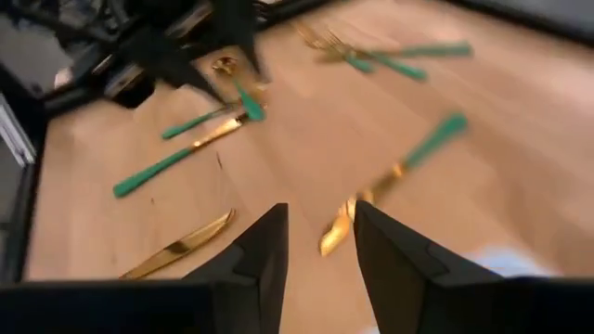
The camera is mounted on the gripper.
(1) How far past the fingertips, in the pointing direction, is the gold blade at pixel x=192, y=241 in inches?
Solution: Approx. 6.4 in.
(2) How far past the fingertips, in the pointing direction, is the green handle at pixel x=133, y=182 in inches?
Solution: Approx. 9.8 in.
(3) how much sideways and how much vertical for the gripper to target the gold blade at pixel x=192, y=241
(in inches)
Solution: 4.6 in to the left; 4.8 in down.
(4) L/R offset to the green handle at pixel x=133, y=182 from the tips in inches?
Solution: 8.5 in to the left.
